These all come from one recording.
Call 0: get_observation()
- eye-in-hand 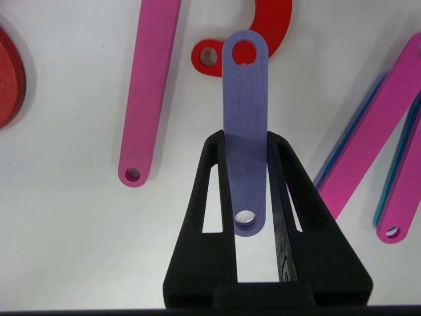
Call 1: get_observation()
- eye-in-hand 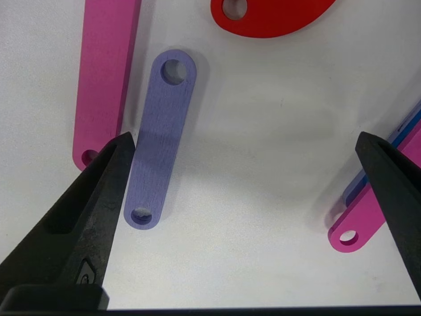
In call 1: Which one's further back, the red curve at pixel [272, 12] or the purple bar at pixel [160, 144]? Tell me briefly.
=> The purple bar, by depth.
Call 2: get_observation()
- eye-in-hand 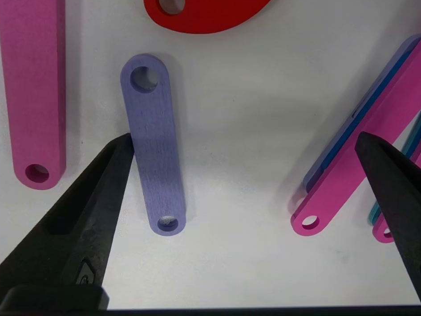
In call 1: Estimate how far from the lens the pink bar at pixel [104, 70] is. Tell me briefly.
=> Looks like 11.3 centimetres.
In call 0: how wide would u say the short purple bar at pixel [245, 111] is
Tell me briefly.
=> Close to 1.8 centimetres.
